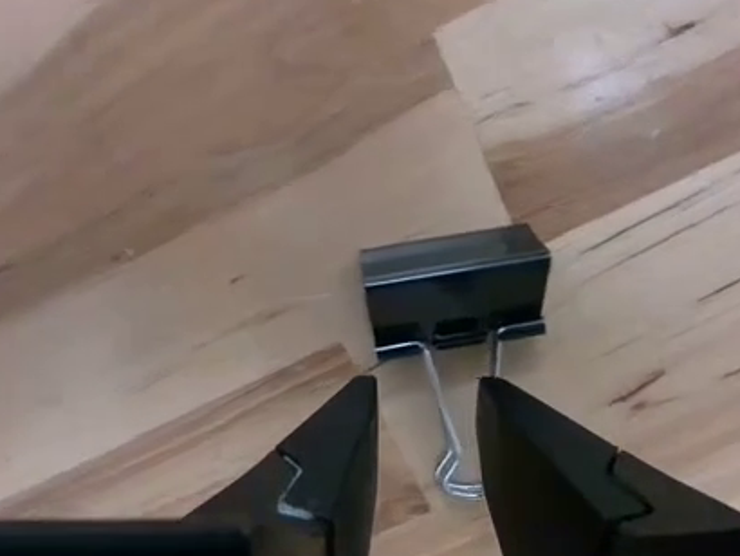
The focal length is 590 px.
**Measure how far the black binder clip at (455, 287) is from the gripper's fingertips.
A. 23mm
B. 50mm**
A

